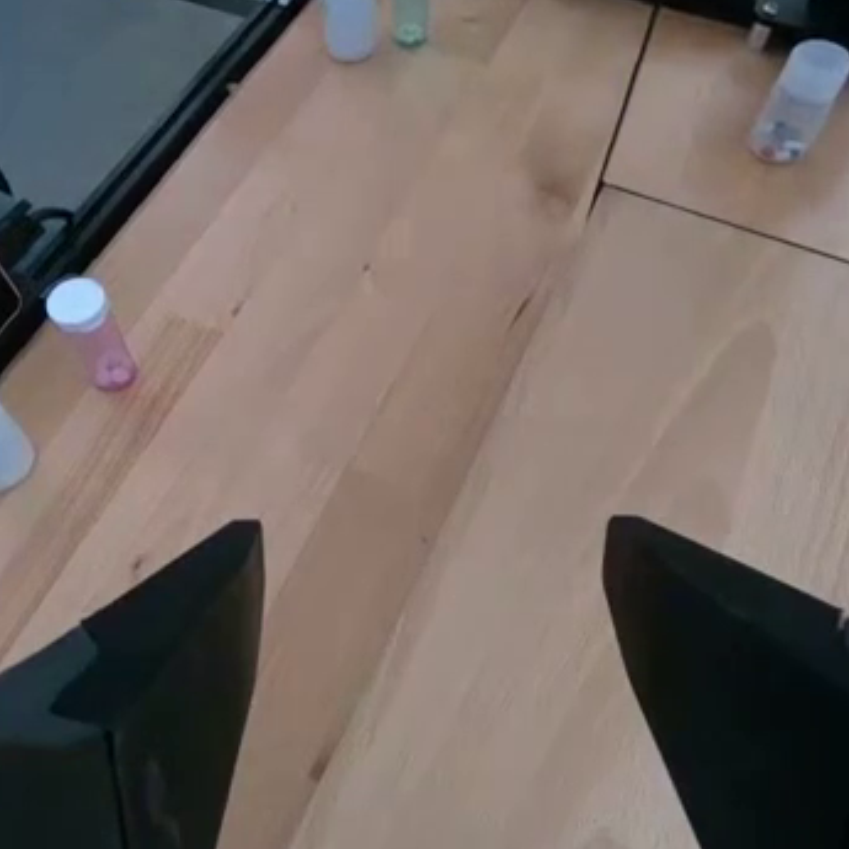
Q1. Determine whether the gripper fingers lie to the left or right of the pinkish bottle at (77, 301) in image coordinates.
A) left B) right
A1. B) right

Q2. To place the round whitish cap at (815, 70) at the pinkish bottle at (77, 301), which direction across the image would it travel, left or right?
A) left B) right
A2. A) left

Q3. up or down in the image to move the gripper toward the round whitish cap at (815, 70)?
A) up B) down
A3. A) up

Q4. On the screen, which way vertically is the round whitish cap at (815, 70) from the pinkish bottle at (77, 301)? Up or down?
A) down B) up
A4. B) up

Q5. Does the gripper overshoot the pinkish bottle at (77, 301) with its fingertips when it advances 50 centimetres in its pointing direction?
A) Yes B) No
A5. A) Yes

